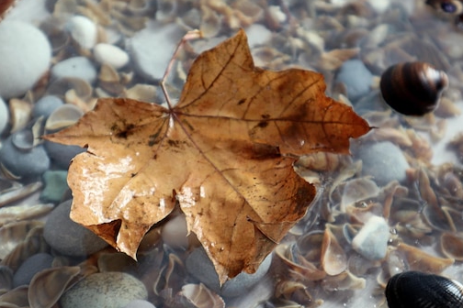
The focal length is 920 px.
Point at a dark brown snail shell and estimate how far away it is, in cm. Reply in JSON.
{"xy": [412, 87], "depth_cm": 33.0}
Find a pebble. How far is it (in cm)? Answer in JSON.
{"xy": [6, 59], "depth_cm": 32.7}
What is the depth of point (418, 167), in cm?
32.1
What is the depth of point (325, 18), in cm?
35.8
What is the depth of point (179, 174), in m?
0.288
